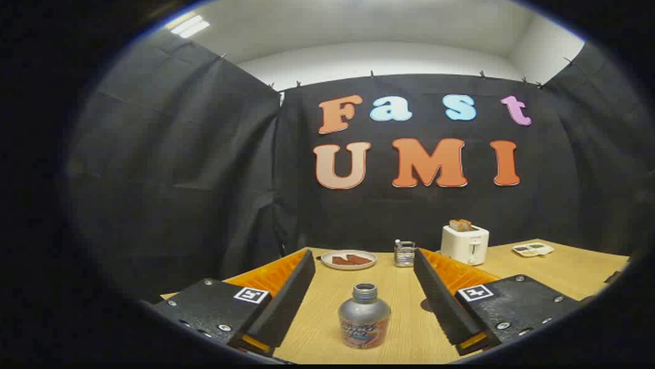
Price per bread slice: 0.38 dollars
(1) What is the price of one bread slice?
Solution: One bread slice costs 0.38 dollars.
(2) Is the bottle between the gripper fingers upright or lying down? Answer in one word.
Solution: Upright
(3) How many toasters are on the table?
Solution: Just one
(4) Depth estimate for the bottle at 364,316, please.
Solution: 8.1 in
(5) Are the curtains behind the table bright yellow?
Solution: No, they're black.
